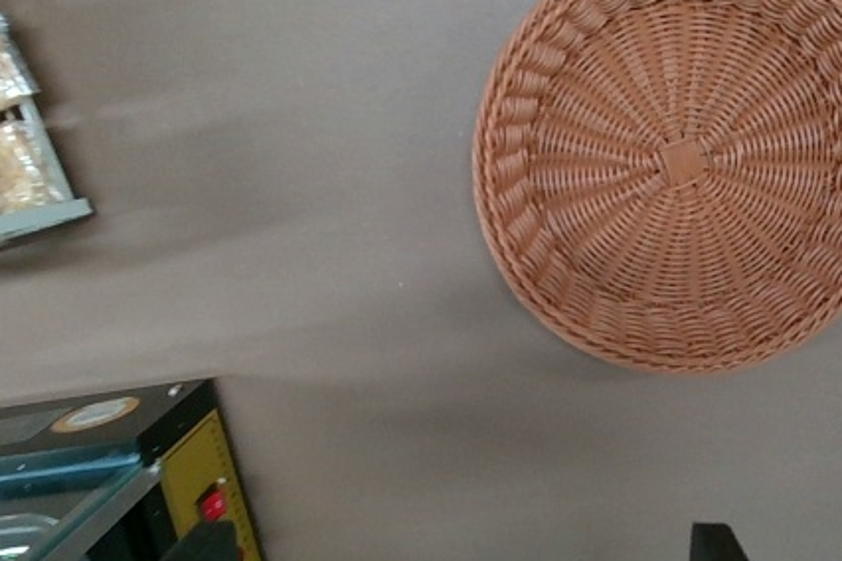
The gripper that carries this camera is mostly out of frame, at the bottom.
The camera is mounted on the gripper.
How much farther forward along the tool axis is the basket at (696, 151) than the fingertips?

Estimated 40.2 centimeters.

Figure out whether the basket at (696, 151) lies left or right of the hand.

Pretty sure it's right.

Vertically, in the gripper's view, how far is the basket at (696, 151) from the jaws' center line?

Shift 8.5 centimeters up to line up.

